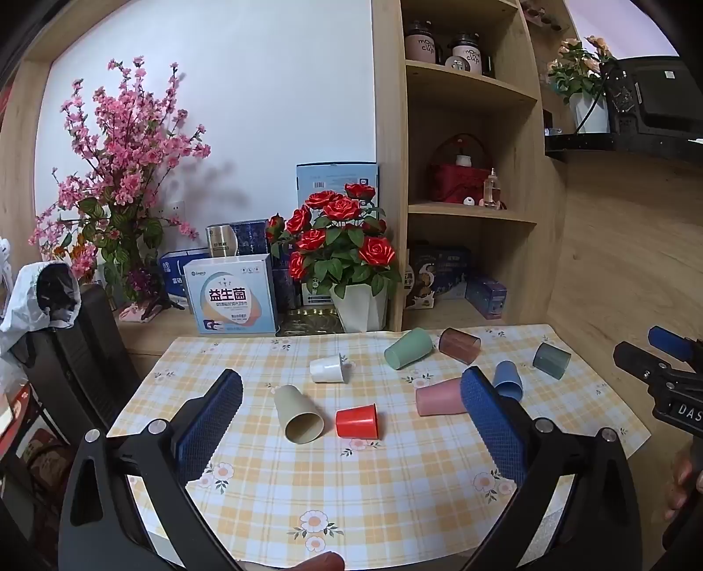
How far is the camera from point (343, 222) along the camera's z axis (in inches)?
22.87

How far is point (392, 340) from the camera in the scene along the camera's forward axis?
2.302 feet

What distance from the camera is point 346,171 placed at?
83.3cm

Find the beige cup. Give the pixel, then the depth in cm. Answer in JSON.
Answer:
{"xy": [298, 413], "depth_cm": 39.8}

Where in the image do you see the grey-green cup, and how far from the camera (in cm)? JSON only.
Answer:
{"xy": [551, 359], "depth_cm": 51.9}

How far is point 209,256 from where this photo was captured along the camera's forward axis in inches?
35.33

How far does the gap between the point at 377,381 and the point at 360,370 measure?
54 millimetres

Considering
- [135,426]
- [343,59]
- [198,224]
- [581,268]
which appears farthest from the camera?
[198,224]

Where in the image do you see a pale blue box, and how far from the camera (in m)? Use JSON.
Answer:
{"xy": [231, 294], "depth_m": 0.759}

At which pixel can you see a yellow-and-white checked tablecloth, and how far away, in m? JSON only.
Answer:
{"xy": [374, 483], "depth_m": 0.341}

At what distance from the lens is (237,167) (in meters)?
0.88

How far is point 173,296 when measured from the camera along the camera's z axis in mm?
961

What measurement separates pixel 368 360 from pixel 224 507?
1.516 feet

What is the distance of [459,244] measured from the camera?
1.01m

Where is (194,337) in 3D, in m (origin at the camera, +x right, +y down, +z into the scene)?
(-0.480, 0.141, 0.729)

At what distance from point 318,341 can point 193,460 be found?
2.196ft

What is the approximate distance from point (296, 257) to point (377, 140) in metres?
0.52

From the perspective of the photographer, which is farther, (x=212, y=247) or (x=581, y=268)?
(x=212, y=247)

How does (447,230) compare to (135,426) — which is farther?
(447,230)

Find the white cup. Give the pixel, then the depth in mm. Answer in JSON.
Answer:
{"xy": [327, 368], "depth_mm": 545}

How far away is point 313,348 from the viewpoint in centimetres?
69.4

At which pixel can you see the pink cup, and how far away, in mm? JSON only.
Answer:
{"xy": [439, 397], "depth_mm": 448}

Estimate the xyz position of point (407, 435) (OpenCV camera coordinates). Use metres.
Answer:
(0.104, 0.258, 0.429)
